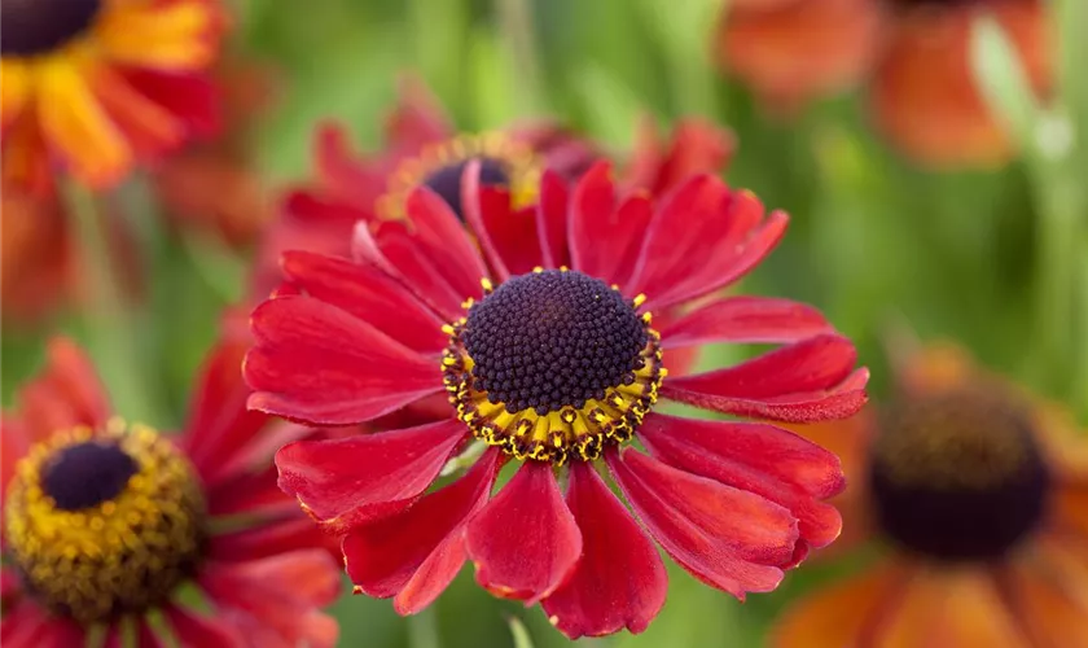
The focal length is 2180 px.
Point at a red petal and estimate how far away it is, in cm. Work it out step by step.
Location: (780, 382)
Endpoints: (661, 393), (865, 375)
Apparent size = √((865 - 661)² + (393 - 375)²) = 205 px
Actual size ≈ 1.9 cm
Distance = focal length × actual size / apparent size = 2180 × 1.9 / 205 = 20.2 cm
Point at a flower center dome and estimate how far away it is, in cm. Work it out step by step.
Location: (552, 366)
Endpoints: (443, 368), (658, 360)
Apparent size = √((658 - 443)² + (368 - 360)²) = 215 px
Actual size ≈ 2.0 cm
Distance = focal length × actual size / apparent size = 2180 × 2.0 / 215 = 20.3 cm
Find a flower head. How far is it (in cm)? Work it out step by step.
Location: (555, 395)
Endpoints: (244, 370), (860, 406)
Apparent size = √((860 - 244)² + (406 - 370)²) = 617 px
Actual size ≈ 5.7 cm
Distance = focal length × actual size / apparent size = 2180 × 5.7 / 617 = 20.1 cm
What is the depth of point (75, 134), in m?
0.255
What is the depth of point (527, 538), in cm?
18.8
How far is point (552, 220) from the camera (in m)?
0.219
